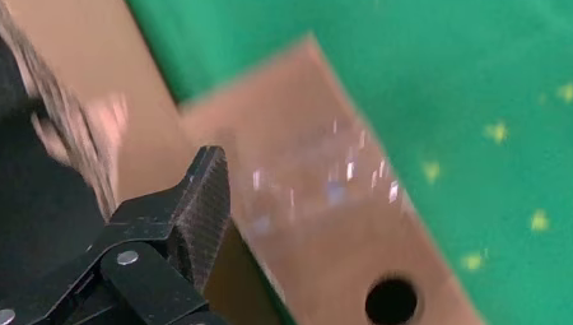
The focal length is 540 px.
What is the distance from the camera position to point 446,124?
232 mm

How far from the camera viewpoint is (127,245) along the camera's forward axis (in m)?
0.115

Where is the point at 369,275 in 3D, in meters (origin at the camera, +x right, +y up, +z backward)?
(0.030, -0.040, -0.193)

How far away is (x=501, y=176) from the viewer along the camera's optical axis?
231mm

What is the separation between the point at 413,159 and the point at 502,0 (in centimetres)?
8.2

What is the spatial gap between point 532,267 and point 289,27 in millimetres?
150

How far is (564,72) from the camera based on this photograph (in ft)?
0.746

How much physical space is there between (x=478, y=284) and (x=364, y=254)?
2.86 inches

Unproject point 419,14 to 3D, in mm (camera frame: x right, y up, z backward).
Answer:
(59, 65, -231)

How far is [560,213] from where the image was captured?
0.229 metres

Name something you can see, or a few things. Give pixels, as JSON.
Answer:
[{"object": "carton", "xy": [46, 49]}, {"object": "cardboard box", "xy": [338, 217]}]

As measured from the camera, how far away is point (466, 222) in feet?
0.766

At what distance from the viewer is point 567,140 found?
228 millimetres

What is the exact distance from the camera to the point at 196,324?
0.303 feet

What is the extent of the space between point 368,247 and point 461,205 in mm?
64
